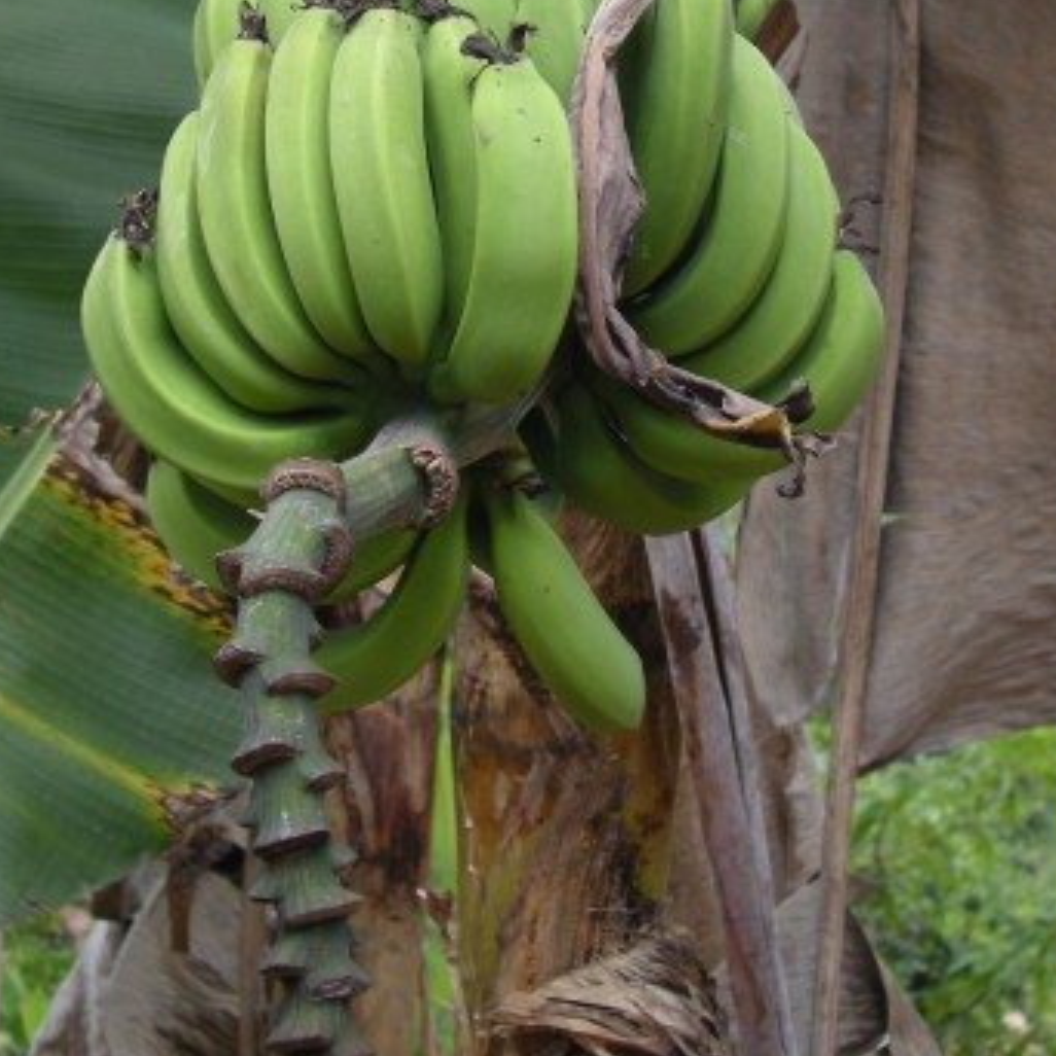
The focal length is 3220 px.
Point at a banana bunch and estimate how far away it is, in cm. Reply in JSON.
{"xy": [464, 239], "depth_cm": 137.5}
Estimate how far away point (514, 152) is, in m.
1.335
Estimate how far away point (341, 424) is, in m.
1.396
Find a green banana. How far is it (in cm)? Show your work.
Position in the image: (387, 183)
Endpoints: (368, 10), (406, 368)
Apparent size = √((406 − 368)² + (368 − 10)²) = 360 px
Physical size ≈ 15.1 cm
Depth = focal length × physical size ÷ apparent size = 3220 × 15.1 ÷ 360 = 135.1 cm
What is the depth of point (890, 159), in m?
1.983
